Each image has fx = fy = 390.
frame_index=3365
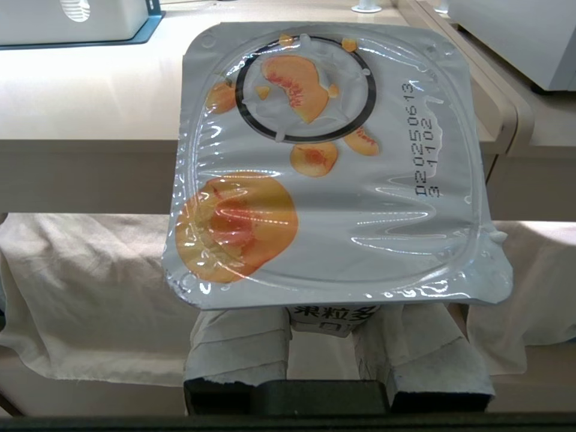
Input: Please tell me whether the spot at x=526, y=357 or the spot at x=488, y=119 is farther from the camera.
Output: The spot at x=526, y=357 sits farther back.
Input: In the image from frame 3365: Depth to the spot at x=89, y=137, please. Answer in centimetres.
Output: The spot at x=89, y=137 sits about 38.5 centimeters away.
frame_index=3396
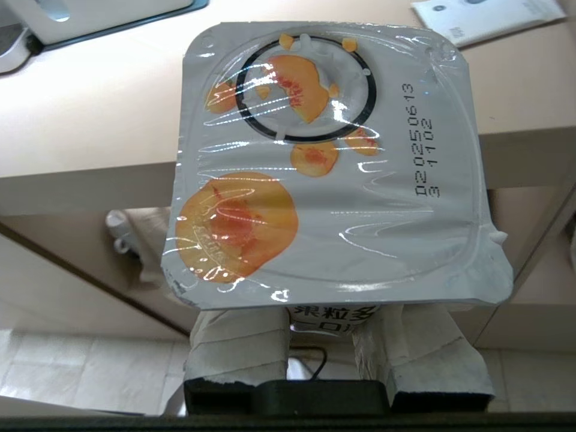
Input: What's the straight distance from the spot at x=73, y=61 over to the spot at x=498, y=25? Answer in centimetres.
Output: Straight line: 59.0 centimeters.
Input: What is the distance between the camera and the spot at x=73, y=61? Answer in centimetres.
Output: The depth is 60.2 centimeters.
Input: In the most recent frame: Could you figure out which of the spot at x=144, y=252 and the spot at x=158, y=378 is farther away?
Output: The spot at x=158, y=378 is the more distant one.
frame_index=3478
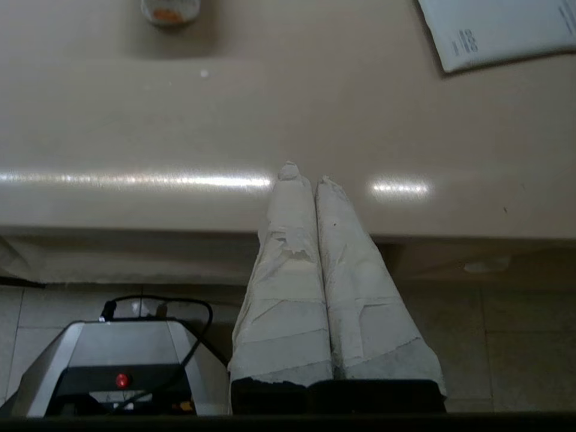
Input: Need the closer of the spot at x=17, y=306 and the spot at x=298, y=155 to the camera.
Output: The spot at x=298, y=155, I think.
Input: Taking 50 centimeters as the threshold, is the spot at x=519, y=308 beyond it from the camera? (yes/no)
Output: Yes
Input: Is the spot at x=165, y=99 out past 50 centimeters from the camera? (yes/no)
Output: No
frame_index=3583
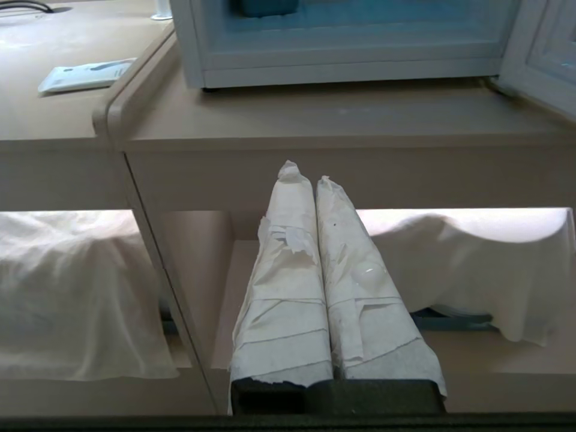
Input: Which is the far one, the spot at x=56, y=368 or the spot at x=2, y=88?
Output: Looks like the spot at x=56, y=368.
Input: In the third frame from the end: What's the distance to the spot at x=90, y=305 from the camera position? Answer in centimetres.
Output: The depth is 99.4 centimeters.
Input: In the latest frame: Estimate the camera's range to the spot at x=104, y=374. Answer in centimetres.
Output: 74.2 centimeters or so.
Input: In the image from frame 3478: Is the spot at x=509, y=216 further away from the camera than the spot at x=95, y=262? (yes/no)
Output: No
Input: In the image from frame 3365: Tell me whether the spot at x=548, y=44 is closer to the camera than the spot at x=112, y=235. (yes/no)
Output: Yes
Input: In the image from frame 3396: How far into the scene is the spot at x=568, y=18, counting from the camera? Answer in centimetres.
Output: Looks like 38.5 centimeters.
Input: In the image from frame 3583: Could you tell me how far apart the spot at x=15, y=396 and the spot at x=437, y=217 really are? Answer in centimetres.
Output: 95.3 centimeters
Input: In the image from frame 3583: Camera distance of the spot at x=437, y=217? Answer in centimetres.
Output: Roughly 64.9 centimeters from the viewpoint.
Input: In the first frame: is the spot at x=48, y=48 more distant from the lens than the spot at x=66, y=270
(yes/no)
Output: No
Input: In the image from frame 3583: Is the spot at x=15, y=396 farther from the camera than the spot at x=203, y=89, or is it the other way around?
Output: Looks like the spot at x=15, y=396.
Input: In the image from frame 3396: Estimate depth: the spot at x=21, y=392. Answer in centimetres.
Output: Estimated at 135.2 centimeters.
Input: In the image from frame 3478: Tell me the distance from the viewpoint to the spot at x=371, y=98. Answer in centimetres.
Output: Close to 26.1 centimeters.
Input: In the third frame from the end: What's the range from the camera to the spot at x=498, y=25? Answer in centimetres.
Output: I'd estimate 40.1 centimeters.
